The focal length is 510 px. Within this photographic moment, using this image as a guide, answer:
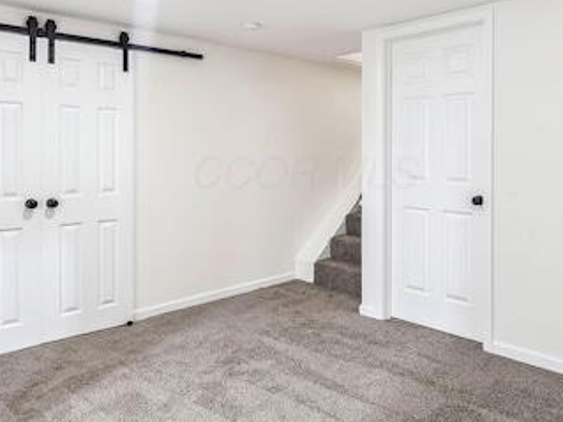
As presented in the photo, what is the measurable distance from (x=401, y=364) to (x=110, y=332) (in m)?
2.01

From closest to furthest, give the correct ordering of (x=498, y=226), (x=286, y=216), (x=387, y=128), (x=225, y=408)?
(x=225, y=408)
(x=498, y=226)
(x=387, y=128)
(x=286, y=216)

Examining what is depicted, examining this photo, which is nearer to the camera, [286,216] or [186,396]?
[186,396]

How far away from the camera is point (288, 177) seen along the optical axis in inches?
192

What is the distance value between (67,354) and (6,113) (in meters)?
1.55

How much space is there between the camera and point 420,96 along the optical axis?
359cm

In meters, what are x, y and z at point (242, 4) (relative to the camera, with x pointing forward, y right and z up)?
(3.08, -0.24, 1.28)

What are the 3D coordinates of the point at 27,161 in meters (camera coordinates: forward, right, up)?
(3.36, -1.63, 0.33)

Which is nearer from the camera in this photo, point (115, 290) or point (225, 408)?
point (225, 408)

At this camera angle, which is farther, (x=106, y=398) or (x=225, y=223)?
(x=225, y=223)

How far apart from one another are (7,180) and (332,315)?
2.43m

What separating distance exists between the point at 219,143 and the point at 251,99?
520 mm

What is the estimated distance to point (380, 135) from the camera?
150 inches

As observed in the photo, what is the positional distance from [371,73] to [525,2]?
119cm

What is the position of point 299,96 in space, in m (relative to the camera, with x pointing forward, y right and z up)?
(4.87, 0.18, 1.12)

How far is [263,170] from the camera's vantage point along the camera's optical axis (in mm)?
4692

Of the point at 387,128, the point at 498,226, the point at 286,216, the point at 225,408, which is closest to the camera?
the point at 225,408

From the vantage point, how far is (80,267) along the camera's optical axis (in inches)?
144

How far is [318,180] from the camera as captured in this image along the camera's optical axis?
5.15 m

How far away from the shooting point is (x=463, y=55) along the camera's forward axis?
10.9 feet

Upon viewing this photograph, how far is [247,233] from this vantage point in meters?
4.64

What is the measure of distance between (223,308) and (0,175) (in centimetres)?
188

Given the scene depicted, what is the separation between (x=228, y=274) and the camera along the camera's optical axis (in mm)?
4538
